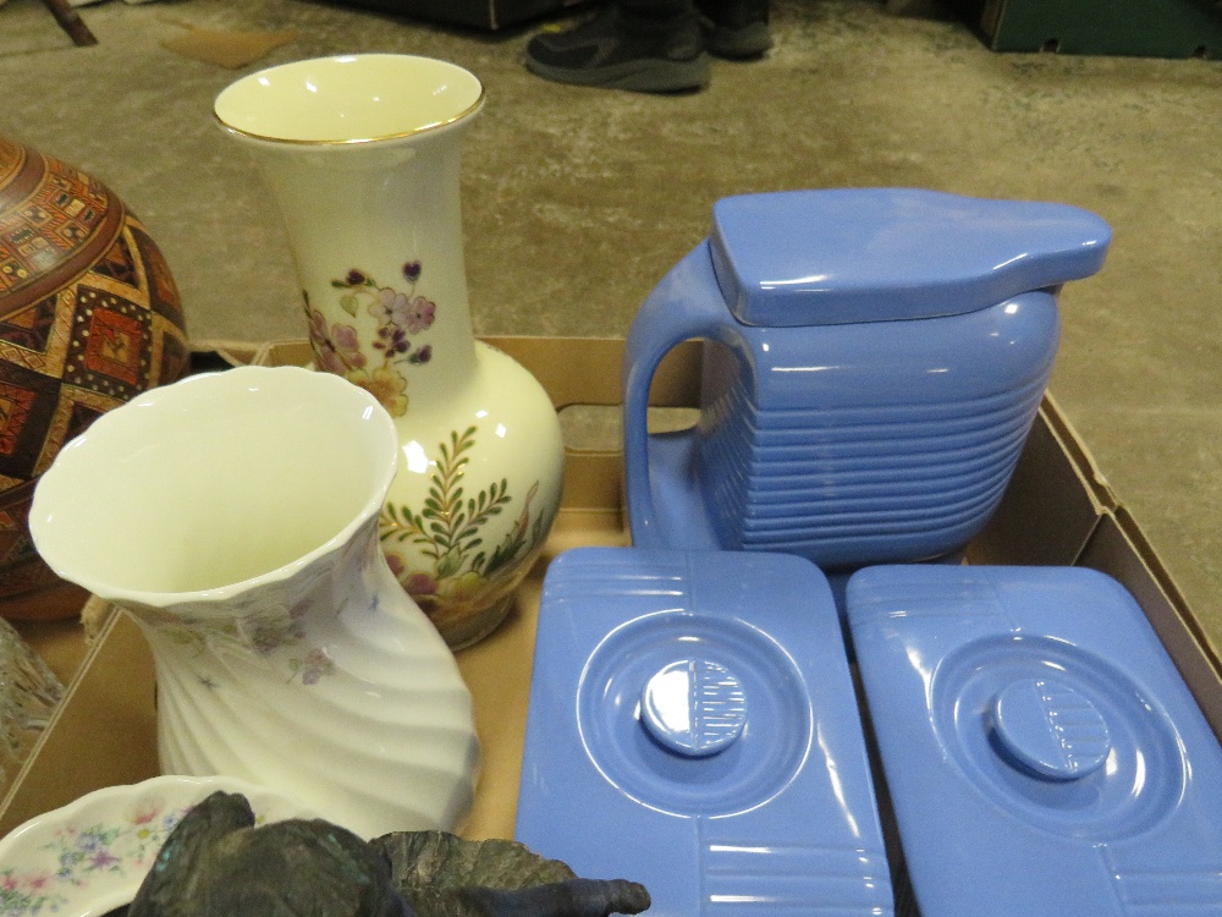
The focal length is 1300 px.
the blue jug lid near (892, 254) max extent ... 161 millimetres
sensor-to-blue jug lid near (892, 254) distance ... 522 millimetres
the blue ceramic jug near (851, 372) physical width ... 228 millimetres
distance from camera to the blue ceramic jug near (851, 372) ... 524 millimetres
